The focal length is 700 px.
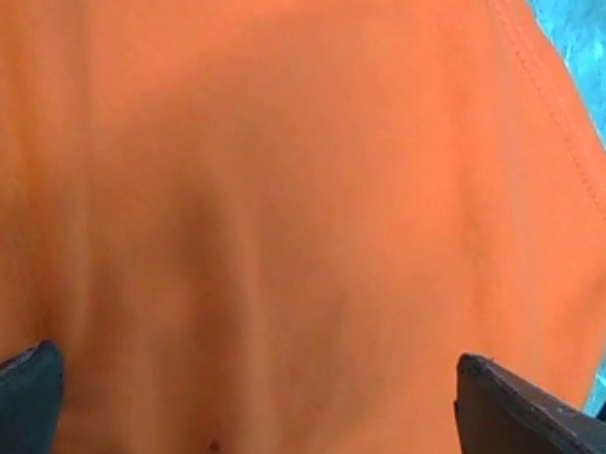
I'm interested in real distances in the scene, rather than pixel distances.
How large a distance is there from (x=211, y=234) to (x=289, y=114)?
42 mm

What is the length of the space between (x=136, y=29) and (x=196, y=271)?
60mm

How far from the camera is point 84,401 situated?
153mm

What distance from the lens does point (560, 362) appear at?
0.253 meters

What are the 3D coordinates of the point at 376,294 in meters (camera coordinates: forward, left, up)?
(0.207, -0.022, -0.020)

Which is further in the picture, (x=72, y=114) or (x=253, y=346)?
(x=253, y=346)

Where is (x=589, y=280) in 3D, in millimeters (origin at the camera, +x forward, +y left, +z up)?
(267, -109, -21)

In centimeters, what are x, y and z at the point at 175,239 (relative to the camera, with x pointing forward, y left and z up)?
(17.0, 3.1, -0.3)

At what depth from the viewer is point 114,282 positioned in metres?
0.160

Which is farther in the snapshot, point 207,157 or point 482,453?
point 207,157

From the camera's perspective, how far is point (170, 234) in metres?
0.169

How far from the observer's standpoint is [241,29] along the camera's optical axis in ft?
0.612

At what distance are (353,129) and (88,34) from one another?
0.079 metres

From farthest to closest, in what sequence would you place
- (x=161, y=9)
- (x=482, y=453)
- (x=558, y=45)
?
(x=558, y=45)
(x=161, y=9)
(x=482, y=453)

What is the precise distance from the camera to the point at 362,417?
0.200 meters

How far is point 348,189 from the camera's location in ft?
0.667

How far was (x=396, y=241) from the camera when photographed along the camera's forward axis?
0.212 m

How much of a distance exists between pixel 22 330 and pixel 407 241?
0.116 m

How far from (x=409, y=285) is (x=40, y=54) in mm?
122

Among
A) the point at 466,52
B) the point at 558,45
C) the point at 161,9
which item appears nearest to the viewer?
the point at 161,9

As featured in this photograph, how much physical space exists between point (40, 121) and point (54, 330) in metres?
0.046

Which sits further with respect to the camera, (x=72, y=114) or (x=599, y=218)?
(x=599, y=218)

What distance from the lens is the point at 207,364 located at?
0.172 m
